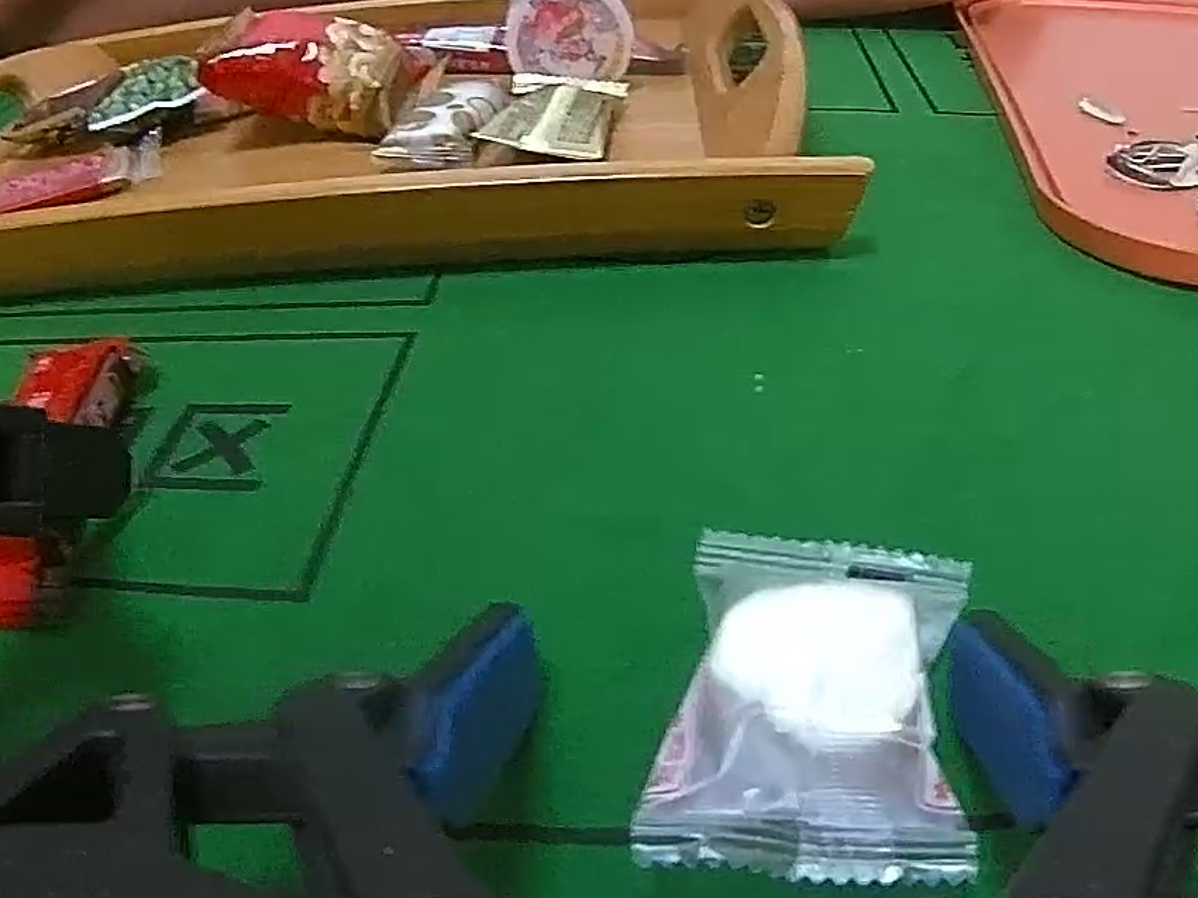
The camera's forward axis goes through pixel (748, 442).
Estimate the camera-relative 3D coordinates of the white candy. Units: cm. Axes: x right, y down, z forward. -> 1.0, 3.7, 13.5
